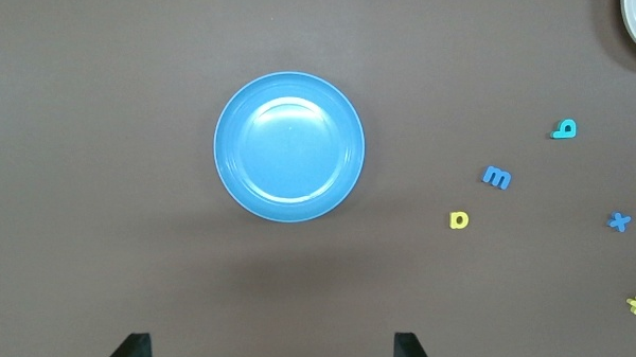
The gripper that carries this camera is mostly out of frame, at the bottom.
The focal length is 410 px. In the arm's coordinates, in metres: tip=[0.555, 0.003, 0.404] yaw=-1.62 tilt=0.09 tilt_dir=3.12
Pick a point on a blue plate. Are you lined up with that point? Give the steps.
Blue plate: pixel (288, 135)
Spot straight below the gripper: (291, 179)
Offset right in the picture ≈ -0.003 m
Offset up in the picture ≈ 0.061 m
Picture right, in the arm's axes = (cos(yaw), sin(yaw)) = (cos(-1.62), sin(-1.62)) = (-0.049, -0.999)
Picture up, in the arm's axes = (-sin(yaw), cos(yaw)) = (0.999, -0.049)
Move = offset right · picture right + offset up · picture up = -0.003 · (-0.049, -0.999) + 0.061 · (0.999, -0.049) = (0.061, 0.000) m
Goal = tip + move = (0.555, 0.003) + (0.061, 0.000) = (0.616, 0.003) m
Distance to move = √(0.061² + 0.000²) = 0.061 m
Lined up (within 0.02 m)? 0.061 ≥ 0.02, so no
